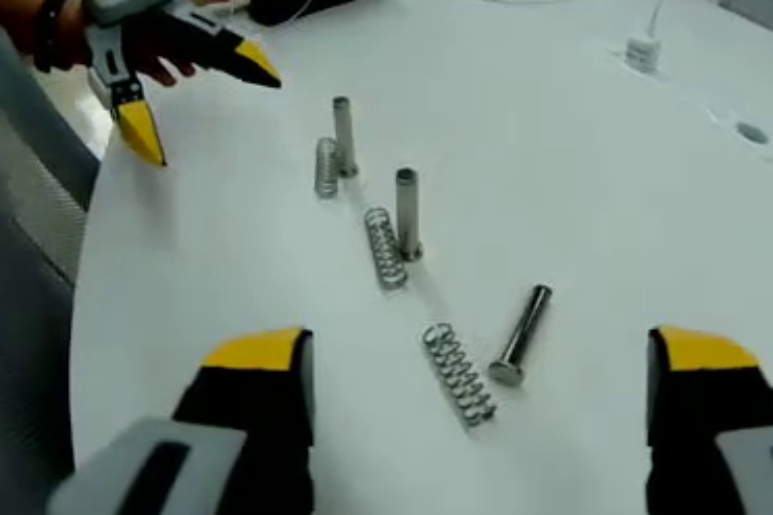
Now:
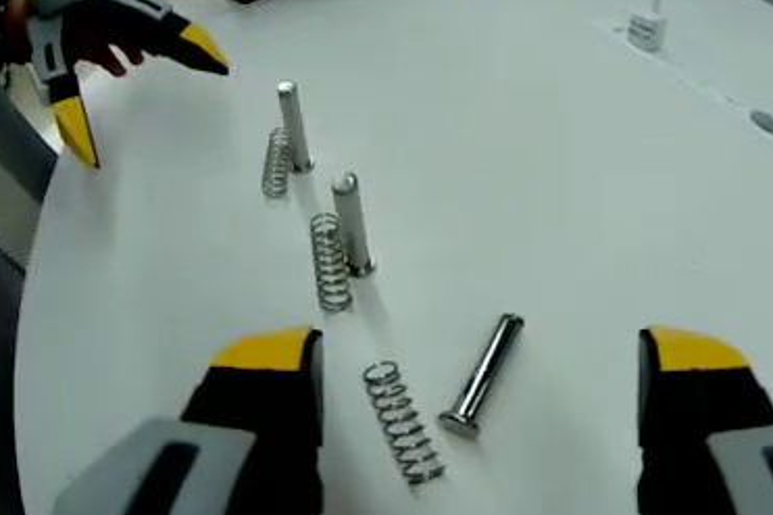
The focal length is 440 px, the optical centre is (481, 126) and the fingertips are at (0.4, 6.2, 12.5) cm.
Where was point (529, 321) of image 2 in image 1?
[554, 292]
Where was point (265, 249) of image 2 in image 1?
[319, 244]
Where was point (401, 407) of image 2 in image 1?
[456, 361]
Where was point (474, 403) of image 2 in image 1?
[517, 352]
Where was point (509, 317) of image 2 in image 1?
[541, 287]
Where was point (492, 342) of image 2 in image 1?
[528, 306]
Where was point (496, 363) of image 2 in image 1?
[533, 324]
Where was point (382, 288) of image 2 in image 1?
[429, 268]
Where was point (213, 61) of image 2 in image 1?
[267, 75]
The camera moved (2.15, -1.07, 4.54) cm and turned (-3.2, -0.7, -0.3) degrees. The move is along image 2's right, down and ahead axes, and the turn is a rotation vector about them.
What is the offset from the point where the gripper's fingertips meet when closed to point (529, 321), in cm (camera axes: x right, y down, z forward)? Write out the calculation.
Match in image 1: (554, 292)
Lens distortion: small
Without the rotation = (554, 292) rotated by (3.2, 0.7, 0.3) degrees = (557, 265)
Disparity in y = 265 − 321 = -56 px
Pixels from centre = 265 − 126 = 139 px
Depth = (focal length × move down − pixels from centre × move ahead) ÷ disparity = (440 × (-1.07) − 139 × 4.54) ÷ (-56) = (-470.8 − 631.06) ÷ (-56) = -1101.86 ÷ (-56) = 19.7 cm
Right of the camera ≈ 2.3 cm
Down from the camera ≈ 9.3 cm
Offset = (right, down, depth) − fingertips = (2.3, 9.3, 19.7) − (0.4, 6.2, 12.5) = (1.9, 3.1, 7.2) cm
Between the fingers? no
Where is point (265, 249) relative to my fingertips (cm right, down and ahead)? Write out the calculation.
Match in image 1: (319, 244)
Lens distortion: too large to triangulate
Depth by eye ≈ 20.6 cm
Right of the camera ≈ -11.4 cm
Down from the camera ≈ 6.5 cm
Offset = (right, down, depth) − fingertips = (-11.4, 6.5, 20.6) − (0.4, 6.2, 12.5) = (-11.8, 0.3, 8.1) cm
Between the fingers? no
